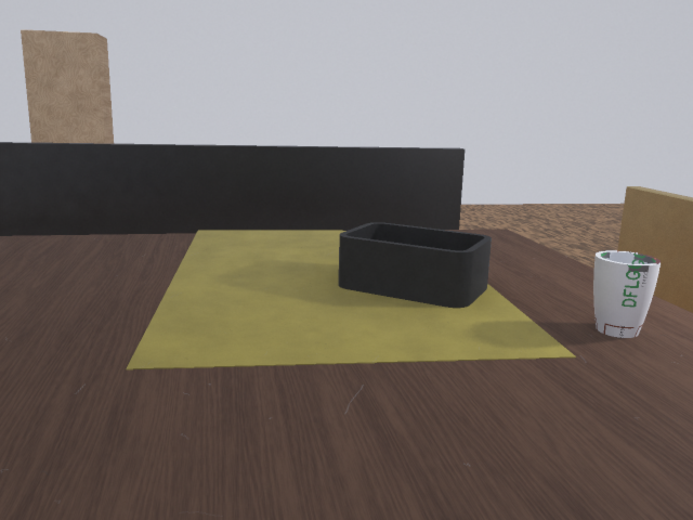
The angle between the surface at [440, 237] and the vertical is 0 degrees.
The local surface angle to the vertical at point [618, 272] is 2 degrees.
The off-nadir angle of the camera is 76 degrees.
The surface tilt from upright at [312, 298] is 90 degrees.
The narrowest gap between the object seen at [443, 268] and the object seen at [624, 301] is 10.5cm.
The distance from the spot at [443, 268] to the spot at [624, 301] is 15.6cm.
